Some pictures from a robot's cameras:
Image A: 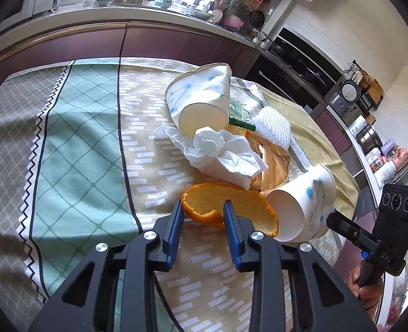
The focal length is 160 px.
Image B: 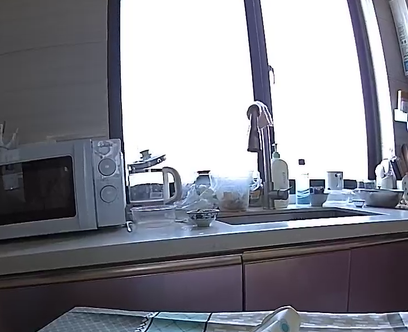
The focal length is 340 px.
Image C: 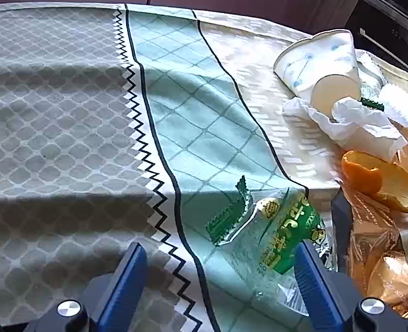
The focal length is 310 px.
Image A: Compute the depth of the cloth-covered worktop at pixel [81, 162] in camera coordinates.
109 millimetres, roughly.

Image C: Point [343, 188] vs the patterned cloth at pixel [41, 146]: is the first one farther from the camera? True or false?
true

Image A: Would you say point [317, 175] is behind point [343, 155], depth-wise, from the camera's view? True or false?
false

